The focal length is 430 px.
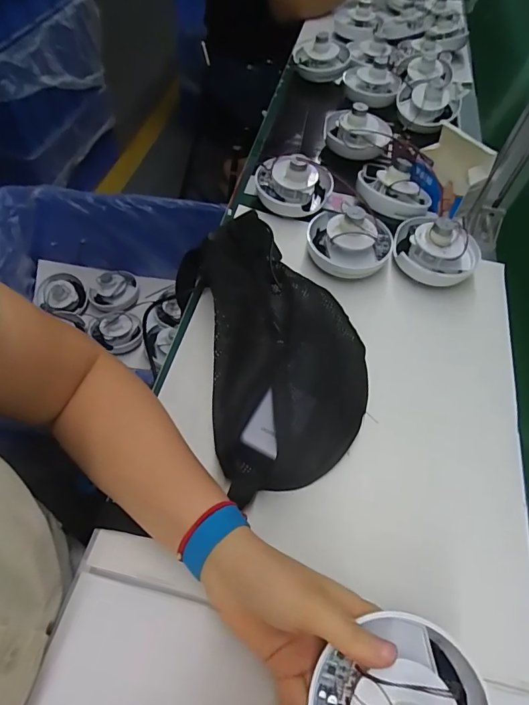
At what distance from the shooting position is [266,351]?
43.4 cm

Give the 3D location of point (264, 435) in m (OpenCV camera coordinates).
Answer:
(0.000, 0.072, 0.379)

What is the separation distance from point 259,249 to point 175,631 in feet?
1.252

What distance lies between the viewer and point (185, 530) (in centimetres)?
32.4

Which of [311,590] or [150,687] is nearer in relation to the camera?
[311,590]

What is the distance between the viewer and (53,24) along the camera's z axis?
1.129 m

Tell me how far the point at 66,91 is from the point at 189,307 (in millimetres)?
1064

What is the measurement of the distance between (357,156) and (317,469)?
486 millimetres

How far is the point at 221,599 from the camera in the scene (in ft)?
1.013

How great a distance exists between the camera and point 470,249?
1.745ft

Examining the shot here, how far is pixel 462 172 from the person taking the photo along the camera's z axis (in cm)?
60.6

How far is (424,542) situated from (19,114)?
139.3 centimetres

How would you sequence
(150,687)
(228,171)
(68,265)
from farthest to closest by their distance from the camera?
(228,171)
(68,265)
(150,687)

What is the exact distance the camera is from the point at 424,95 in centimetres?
69.1

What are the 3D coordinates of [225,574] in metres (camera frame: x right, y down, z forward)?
(-0.027, 0.154, 0.300)

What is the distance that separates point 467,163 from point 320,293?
1.038ft

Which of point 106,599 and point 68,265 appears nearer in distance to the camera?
point 106,599

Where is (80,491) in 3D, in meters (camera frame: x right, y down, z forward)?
(-0.205, 0.155, 0.482)

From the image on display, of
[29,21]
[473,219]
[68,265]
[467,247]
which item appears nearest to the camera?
[467,247]

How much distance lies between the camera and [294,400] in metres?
0.392

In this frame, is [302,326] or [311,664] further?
[302,326]

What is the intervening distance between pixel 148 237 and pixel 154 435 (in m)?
0.614

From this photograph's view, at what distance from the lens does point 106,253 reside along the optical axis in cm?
90.5
